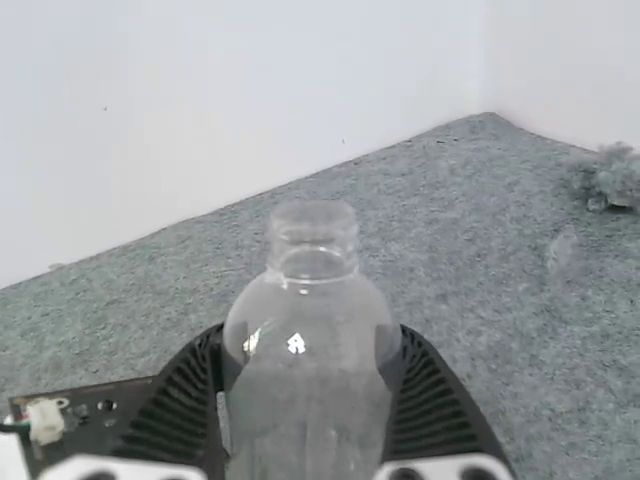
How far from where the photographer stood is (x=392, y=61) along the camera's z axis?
0.521m

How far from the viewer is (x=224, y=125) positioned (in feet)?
1.572

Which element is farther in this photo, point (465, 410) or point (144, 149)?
point (144, 149)

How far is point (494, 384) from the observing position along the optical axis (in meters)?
0.244

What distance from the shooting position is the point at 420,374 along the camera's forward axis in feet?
0.341

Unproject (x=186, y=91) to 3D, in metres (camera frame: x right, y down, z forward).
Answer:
(-0.142, -0.148, 0.449)

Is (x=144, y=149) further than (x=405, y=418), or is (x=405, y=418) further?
(x=144, y=149)

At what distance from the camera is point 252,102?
0.479 meters

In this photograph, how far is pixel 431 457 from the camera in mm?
83

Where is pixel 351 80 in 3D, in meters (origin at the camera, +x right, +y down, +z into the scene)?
(0.025, -0.182, 0.512)

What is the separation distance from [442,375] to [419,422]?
14 millimetres

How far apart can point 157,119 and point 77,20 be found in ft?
0.339

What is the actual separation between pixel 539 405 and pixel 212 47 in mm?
409

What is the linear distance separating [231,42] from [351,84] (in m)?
0.141

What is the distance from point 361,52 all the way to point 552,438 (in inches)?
16.65

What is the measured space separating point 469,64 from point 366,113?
142 mm

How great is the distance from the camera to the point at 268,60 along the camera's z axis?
1.533 feet

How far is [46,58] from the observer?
390 mm

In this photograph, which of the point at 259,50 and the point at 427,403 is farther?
the point at 259,50

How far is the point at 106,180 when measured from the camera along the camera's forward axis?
0.453m

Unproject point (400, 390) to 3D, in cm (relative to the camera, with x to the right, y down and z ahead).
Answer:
(1.6, 3.4, 10.2)
